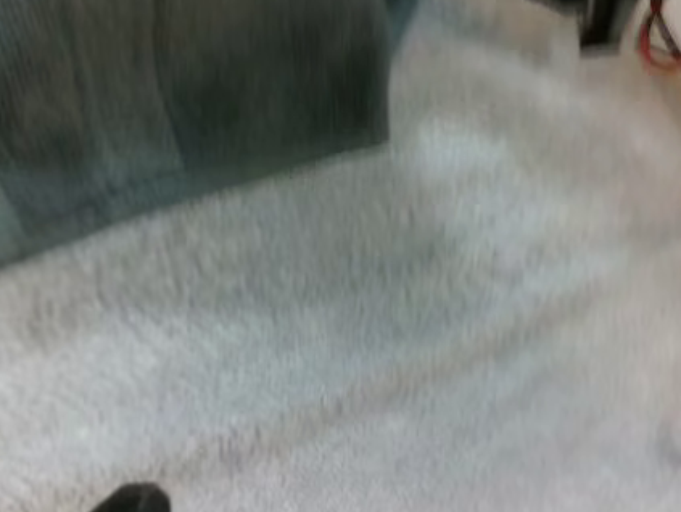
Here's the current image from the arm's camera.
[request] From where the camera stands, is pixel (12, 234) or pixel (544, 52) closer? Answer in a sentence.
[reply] Pixel (12, 234) is closer to the camera.
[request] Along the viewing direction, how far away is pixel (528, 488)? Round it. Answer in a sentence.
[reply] Pixel (528, 488) sits about 16 in away.
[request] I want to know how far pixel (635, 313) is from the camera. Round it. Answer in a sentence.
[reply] The camera is 19 in from pixel (635, 313).
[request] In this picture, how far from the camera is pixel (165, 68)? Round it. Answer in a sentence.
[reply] The depth is 12 in.
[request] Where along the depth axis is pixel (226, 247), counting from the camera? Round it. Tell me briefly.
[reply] Roughly 14 in from the viewpoint.
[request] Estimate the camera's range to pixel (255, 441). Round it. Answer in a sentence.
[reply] Its depth is about 13 in.
